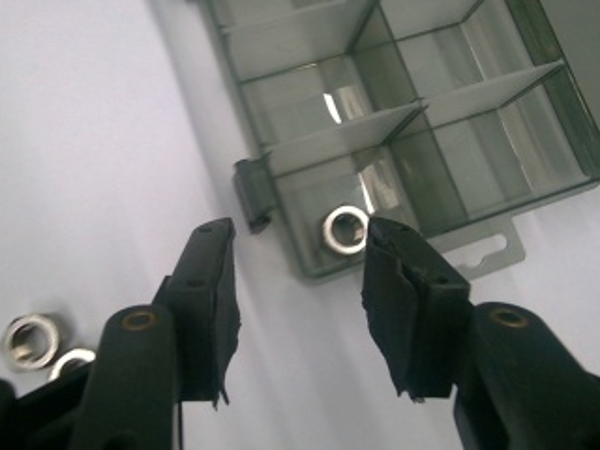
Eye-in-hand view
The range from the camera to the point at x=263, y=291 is 178 millimetres.
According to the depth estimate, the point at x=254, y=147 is 187 millimetres from the camera.
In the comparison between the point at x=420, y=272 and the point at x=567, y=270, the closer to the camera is the point at x=420, y=272.
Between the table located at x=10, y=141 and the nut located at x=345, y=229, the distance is 153 millimetres.
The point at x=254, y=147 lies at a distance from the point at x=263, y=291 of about 66 millimetres.
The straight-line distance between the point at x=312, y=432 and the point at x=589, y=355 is 134 millimetres.
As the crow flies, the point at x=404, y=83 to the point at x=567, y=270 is 123 millimetres.
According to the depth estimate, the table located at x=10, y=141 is 168 millimetres from the camera.
